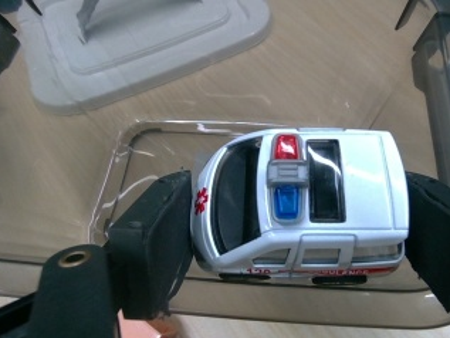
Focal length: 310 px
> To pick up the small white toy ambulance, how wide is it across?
40 mm
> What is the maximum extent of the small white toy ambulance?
57 mm
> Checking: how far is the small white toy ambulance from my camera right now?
76 mm
